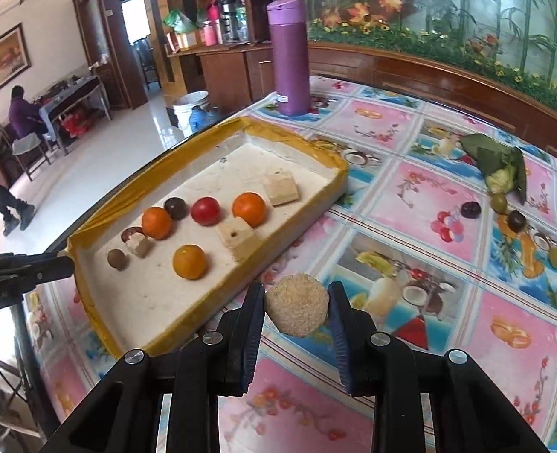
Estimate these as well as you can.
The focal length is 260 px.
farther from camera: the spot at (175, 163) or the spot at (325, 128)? spot at (325, 128)
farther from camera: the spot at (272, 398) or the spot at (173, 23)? spot at (173, 23)
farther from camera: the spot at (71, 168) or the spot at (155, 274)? spot at (71, 168)
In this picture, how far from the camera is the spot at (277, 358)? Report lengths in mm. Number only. 185
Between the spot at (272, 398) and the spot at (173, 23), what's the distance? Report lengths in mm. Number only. 2090
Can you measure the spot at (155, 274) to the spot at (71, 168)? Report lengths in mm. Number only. 2978
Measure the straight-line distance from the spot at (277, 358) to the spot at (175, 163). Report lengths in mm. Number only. 263
